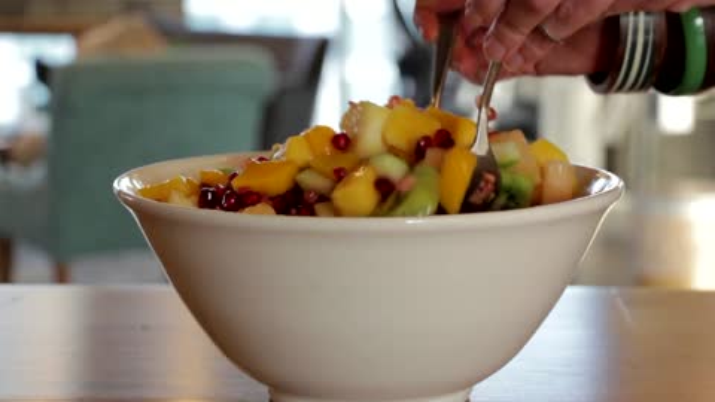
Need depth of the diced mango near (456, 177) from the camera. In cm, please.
87.7cm
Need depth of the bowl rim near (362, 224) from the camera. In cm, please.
82.8cm
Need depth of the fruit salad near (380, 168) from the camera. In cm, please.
88.8cm
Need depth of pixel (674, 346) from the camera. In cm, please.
106.8cm
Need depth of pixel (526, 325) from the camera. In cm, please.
90.8cm
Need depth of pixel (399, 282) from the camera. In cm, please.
85.0cm
